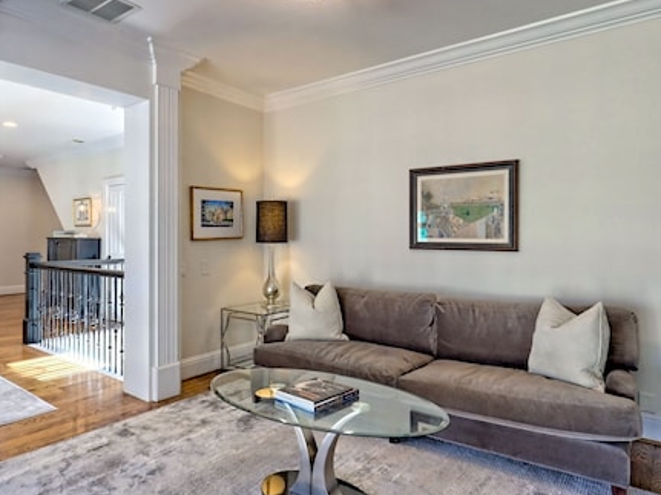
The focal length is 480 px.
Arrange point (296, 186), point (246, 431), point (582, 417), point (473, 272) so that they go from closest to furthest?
point (582, 417)
point (246, 431)
point (473, 272)
point (296, 186)

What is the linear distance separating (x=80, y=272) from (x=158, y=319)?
1909 mm

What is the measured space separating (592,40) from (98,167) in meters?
7.01

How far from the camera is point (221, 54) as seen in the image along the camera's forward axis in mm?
3670

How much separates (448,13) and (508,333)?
2.13 metres

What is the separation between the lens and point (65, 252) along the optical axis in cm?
711

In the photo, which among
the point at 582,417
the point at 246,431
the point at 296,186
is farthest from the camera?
the point at 296,186

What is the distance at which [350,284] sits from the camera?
4.42 metres

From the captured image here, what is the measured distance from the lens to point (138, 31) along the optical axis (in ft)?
10.6

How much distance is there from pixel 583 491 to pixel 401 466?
2.91 ft

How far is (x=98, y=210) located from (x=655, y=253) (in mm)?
7395

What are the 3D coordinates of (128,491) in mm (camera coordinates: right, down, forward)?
(-1018, 1217, 2369)

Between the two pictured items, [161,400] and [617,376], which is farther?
[161,400]

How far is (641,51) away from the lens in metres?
3.10

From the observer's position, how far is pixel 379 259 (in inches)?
167

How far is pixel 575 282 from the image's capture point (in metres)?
3.37

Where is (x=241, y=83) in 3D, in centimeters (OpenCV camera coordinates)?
(-85, -155, 437)

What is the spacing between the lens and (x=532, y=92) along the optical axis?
348cm

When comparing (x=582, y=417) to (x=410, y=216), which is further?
(x=410, y=216)

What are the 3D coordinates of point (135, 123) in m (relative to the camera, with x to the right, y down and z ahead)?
(-1.59, -1.01, 3.71)

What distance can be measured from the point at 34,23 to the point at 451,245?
10.9 ft

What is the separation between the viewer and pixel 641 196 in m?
3.13

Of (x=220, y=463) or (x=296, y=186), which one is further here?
(x=296, y=186)
